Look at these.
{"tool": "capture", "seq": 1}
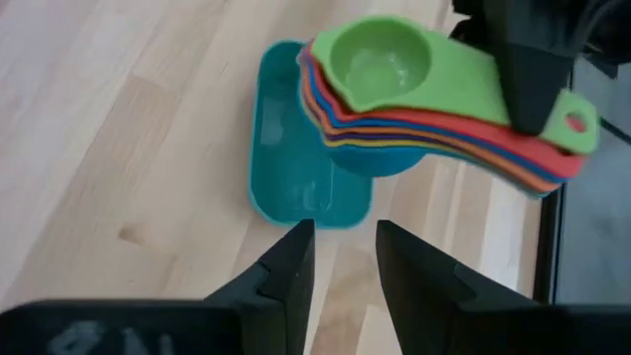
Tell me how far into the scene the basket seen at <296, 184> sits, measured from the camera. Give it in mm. Approx. 311 millimeters.
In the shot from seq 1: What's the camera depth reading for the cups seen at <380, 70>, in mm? Approx. 162 millimeters.
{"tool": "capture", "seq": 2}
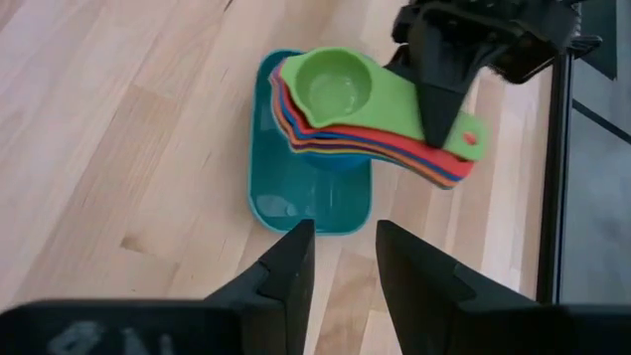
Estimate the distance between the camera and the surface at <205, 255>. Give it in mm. Approx. 275 millimeters.
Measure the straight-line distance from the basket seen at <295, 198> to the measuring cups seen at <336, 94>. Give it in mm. Approx. 132 millimeters.
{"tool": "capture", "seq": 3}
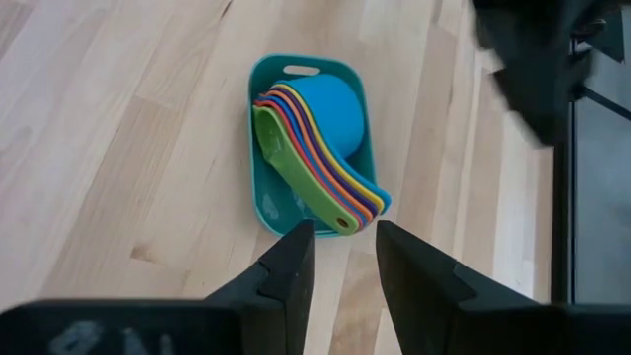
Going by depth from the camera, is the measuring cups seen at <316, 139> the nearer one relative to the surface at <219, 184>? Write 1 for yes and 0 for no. 1
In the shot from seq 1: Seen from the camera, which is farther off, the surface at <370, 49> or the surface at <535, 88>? The surface at <370, 49>.
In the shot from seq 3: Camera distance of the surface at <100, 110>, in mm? Approx. 267 millimeters.
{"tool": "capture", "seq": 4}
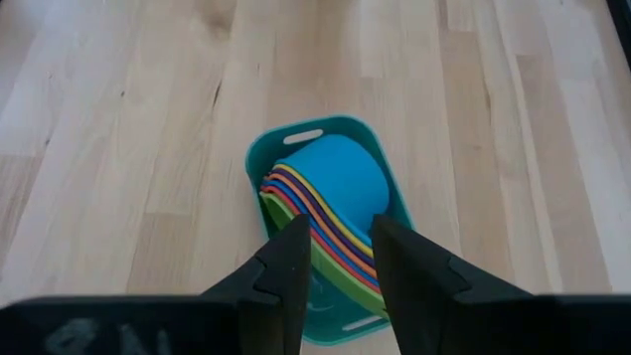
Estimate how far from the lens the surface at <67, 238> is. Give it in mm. Approx. 259 millimeters.
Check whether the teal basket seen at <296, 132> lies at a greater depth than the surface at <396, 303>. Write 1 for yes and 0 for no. 1
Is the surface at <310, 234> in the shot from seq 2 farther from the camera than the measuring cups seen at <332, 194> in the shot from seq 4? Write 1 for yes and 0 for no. 0
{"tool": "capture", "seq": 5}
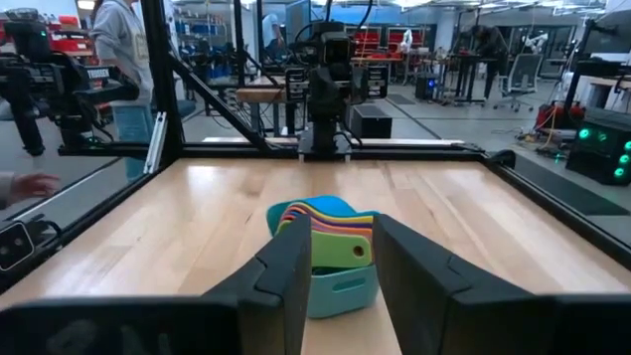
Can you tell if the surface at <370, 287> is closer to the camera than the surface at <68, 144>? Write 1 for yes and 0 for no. 1
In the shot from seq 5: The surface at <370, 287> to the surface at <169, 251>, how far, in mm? Approx. 265 millimeters.
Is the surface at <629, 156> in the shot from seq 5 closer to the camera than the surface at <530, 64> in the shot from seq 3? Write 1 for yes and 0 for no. 0
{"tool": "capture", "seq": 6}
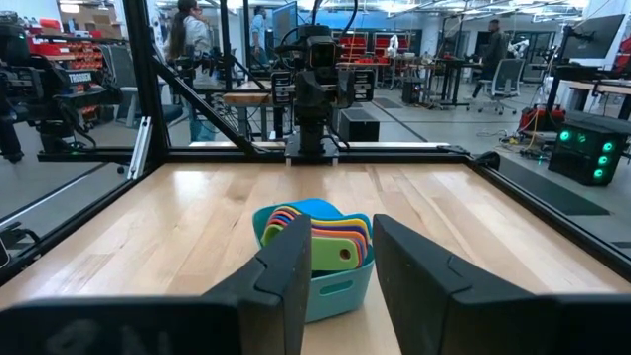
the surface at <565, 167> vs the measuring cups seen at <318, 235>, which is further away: The surface at <565, 167>.
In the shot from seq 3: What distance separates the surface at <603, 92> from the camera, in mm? Approx. 2086 millimeters.
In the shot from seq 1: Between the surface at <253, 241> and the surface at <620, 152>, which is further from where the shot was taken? The surface at <620, 152>.
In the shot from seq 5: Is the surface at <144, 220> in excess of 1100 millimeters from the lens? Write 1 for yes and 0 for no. 0
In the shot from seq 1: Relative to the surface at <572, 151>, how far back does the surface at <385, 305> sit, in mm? Approx. 195 millimeters.
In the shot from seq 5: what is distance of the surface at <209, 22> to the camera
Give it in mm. Approx. 3999 millimeters.
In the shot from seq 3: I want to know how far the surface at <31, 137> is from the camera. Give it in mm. Approx. 246 millimeters.
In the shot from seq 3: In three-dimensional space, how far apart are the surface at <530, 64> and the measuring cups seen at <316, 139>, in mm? Approx. 140 millimeters.
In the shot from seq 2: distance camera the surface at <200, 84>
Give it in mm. Approx. 297 millimeters.
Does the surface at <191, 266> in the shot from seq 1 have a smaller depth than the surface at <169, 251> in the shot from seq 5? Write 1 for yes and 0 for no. 1
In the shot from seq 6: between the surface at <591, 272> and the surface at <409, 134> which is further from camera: The surface at <409, 134>.
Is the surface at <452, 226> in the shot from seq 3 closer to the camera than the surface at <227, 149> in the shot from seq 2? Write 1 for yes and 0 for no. 0
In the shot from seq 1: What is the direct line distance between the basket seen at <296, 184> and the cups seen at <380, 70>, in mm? Approx. 170 millimeters.
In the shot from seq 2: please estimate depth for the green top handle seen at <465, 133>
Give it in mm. Approx. 199 millimeters.
